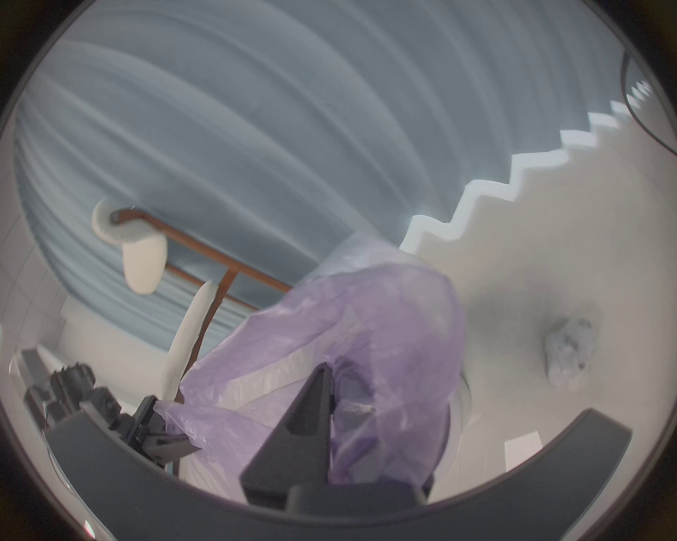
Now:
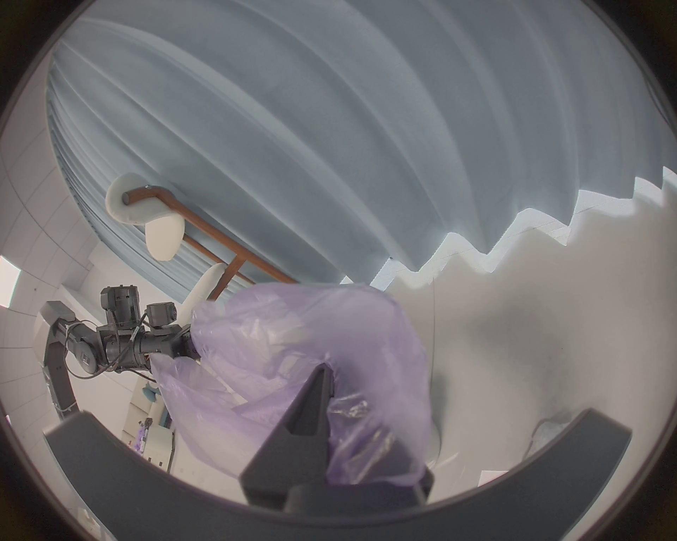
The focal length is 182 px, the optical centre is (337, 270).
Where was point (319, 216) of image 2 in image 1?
[302, 219]
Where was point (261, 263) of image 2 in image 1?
[253, 273]
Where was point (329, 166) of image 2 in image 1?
[310, 170]
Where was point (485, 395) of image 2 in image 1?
[487, 332]
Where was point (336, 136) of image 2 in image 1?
[313, 146]
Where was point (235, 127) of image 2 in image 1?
[217, 146]
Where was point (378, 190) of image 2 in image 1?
[352, 187]
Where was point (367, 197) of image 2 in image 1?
[344, 194]
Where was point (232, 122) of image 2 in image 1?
[215, 141]
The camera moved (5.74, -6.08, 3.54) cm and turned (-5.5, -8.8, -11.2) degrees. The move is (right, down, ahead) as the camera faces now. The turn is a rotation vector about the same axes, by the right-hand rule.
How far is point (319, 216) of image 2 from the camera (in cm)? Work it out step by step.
In image 1: (302, 219)
Lens distortion: small
With the camera's turn undone = (302, 219) rotated by (5.5, 8.8, 11.2) degrees = (342, 197)
Parallax in x = 342 - 319 = 23 px
Pixels from centre = 342 - 337 = 5 px
Depth = (focal length · move right - pixels from centre · move ahead) / parallax = (182 · 5.74 - 5 · 3.54) / 23 = (1044.68 - 17.7) / 23 = 1026.98 / 23 = 44.7 cm
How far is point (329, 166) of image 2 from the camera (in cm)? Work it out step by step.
In image 1: (310, 170)
Lens distortion: too large to triangulate
Estimated depth ≈ 31.0 cm
